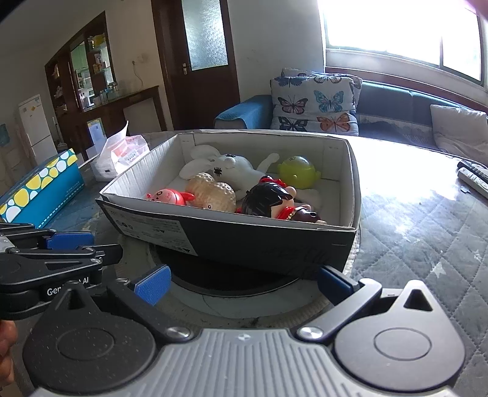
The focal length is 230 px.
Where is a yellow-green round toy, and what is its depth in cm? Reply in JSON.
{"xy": [299, 176], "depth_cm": 27.4}
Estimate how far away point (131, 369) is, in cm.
3.9
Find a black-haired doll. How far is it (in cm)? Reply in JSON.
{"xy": [271, 198], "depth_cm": 22.2}
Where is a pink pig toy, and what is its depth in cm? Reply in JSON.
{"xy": [168, 195], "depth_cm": 25.1}
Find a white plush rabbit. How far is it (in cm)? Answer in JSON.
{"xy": [235, 168], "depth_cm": 29.3}
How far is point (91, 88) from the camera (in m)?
3.07
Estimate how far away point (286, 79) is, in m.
1.40
